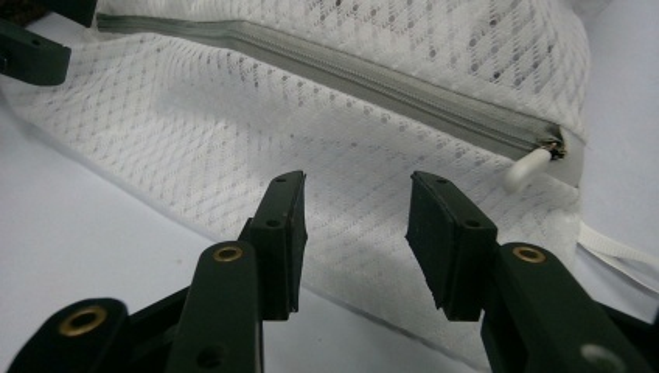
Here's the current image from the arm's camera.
How far off is the zipper at (373, 83) from whoever took this picture?
Answer: 0.138 m
Depth reading at the spot at pixel (454, 61)?
Answer: 0.128 m
Quick one: depth of the spot at pixel (237, 174)?
Answer: 0.150 m
